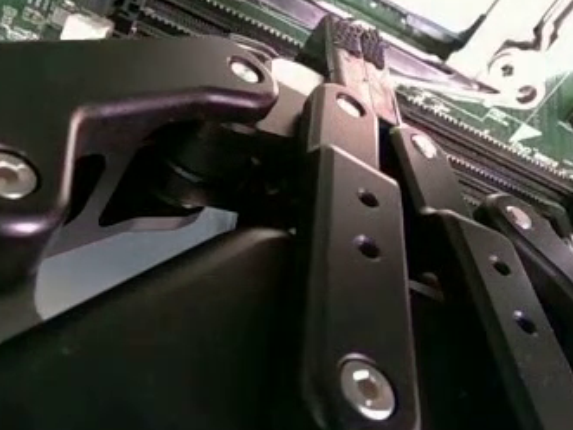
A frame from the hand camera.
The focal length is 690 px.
Operator: Along the viewing direction, how far away is the spot at pixel (546,273), in centimeters? A rough figure will do. Don't use digits.
Robot: twelve centimetres
Operator: Which one is closer to the lens, the spot at pixel (466,375) or the spot at pixel (570,103), in this image?
Robot: the spot at pixel (466,375)
Operator: Let me know the depth of the spot at pixel (232,423). Measure in centimeters. A rough figure will do. Don't use digits.
Robot: seven centimetres
Operator: what depth is the spot at pixel (381,42) at
Measure in centimeters. A rough figure will do. Don't use digits.
Robot: sixteen centimetres
Operator: From this vantage point, how far off is the spot at pixel (18,247), in centimeters? A rough figure will do. Don't use digits.
Robot: seven centimetres
